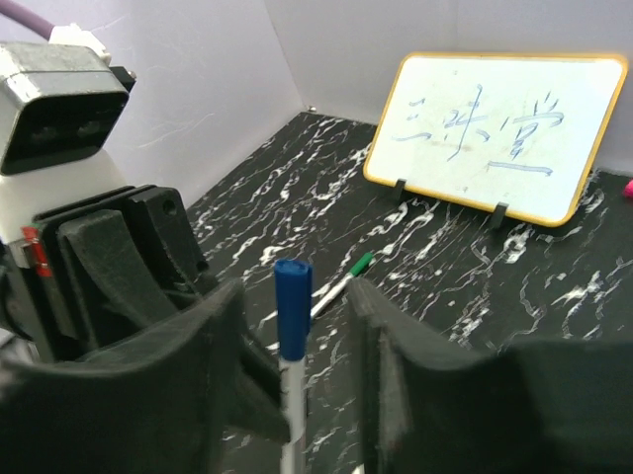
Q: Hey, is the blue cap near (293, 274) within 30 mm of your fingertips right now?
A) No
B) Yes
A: B
